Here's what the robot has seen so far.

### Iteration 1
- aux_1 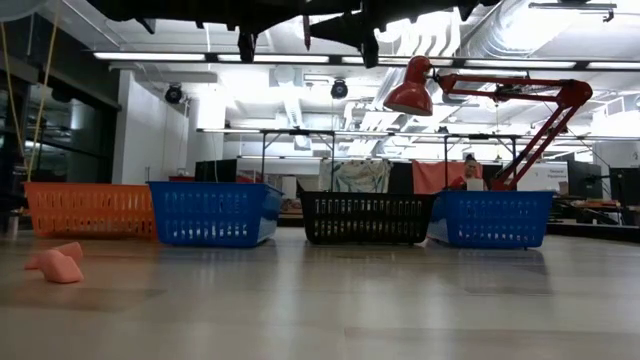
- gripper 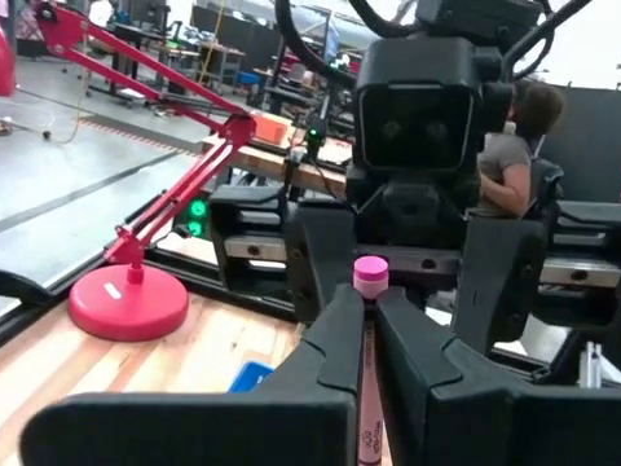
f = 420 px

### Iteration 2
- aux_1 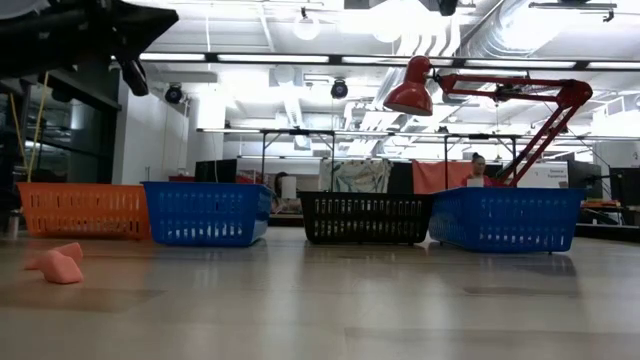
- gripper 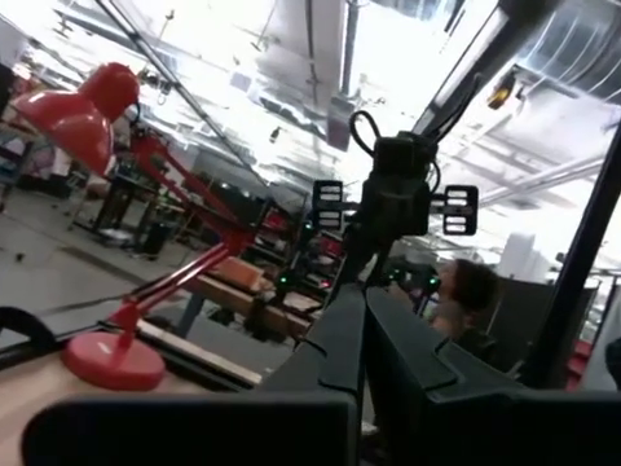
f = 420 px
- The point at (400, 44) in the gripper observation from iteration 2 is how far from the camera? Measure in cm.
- I'd say 362.4 cm.
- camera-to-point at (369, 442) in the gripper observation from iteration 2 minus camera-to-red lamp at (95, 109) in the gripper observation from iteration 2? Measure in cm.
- by 18.6 cm
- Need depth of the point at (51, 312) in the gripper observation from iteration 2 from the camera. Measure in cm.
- Maybe 312.5 cm.
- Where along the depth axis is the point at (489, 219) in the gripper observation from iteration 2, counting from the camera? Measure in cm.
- The point at (489, 219) in the gripper observation from iteration 2 sits about 513.0 cm away.
